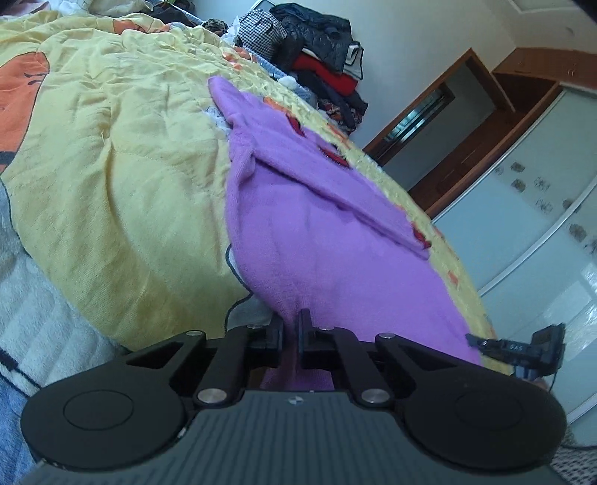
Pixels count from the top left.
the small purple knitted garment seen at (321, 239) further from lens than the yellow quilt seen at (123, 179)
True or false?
True.
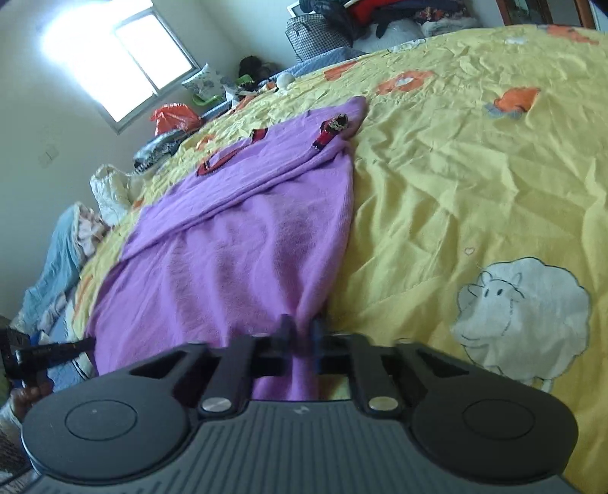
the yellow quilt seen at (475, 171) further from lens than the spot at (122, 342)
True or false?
False.
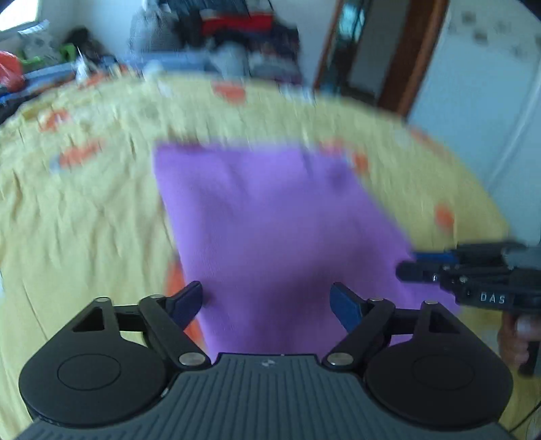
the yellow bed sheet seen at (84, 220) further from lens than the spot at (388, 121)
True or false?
False.
